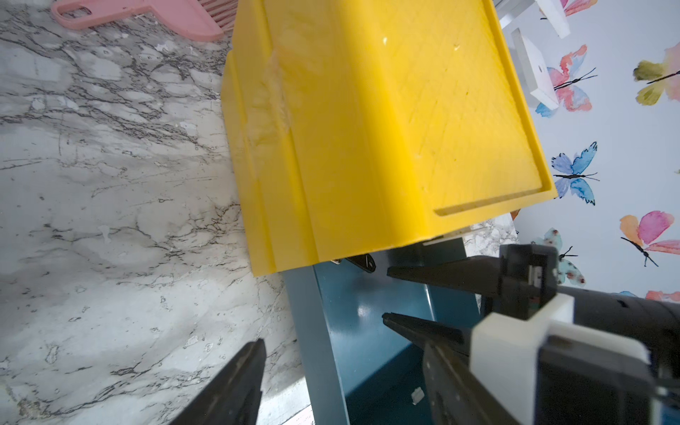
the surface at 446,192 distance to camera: 0.100 m.
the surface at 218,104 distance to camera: 0.277 m.
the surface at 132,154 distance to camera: 0.222 m.
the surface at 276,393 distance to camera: 0.245 m.
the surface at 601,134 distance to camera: 0.569 m.
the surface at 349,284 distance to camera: 0.239 m.
